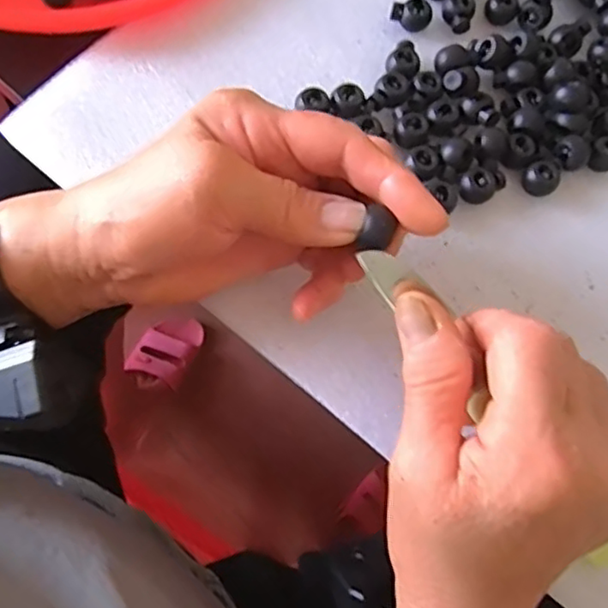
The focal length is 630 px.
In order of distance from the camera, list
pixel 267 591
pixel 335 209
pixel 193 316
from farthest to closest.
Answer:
pixel 193 316, pixel 267 591, pixel 335 209

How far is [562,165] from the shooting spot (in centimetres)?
33.0

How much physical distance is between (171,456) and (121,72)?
828 mm

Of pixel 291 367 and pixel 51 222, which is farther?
pixel 291 367

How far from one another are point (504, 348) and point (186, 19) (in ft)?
0.79

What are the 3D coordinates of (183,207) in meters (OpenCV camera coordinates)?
(-0.043, -0.034, 0.221)

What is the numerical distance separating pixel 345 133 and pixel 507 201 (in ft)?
0.41

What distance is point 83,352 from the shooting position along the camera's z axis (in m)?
0.53

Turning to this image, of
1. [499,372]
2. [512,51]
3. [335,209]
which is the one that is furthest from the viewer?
[512,51]

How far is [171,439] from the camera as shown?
3.431 ft

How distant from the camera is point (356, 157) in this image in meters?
0.24

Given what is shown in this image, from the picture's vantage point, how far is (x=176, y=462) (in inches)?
41.10

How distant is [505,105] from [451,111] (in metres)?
0.03

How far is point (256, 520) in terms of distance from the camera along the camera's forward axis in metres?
1.03

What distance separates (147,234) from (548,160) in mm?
210

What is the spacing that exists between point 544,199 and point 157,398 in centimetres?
72.8

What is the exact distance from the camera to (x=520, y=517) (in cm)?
20.1

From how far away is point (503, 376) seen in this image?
21.5 centimetres

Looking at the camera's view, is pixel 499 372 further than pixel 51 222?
No

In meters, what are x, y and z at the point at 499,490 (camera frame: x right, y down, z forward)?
(0.061, 0.058, 0.201)

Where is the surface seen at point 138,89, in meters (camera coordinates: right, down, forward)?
(-0.086, -0.111, 0.319)

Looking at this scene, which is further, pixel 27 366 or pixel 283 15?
pixel 283 15

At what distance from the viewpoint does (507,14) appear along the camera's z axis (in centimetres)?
35.9
